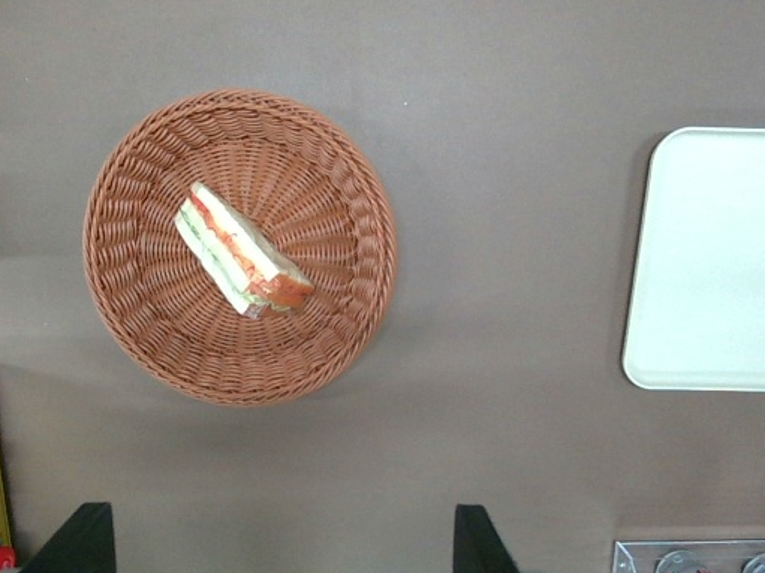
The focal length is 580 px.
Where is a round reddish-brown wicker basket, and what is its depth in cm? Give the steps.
Location: (337, 184)
Endpoints: (107, 158), (371, 334)
Size in the image = √((371 - 107)² + (334 - 158)²) = 317 px
True size ≈ 29.0 cm
Distance = focal length · true size / size in the image = 580 · 29.0 / 317 = 53.1 cm
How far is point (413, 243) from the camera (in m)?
0.59
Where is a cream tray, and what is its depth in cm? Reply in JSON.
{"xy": [732, 261], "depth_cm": 58.7}
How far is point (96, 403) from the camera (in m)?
0.63
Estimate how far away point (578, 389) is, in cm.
62.4
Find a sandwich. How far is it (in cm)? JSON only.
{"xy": [243, 252], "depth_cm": 48.9}
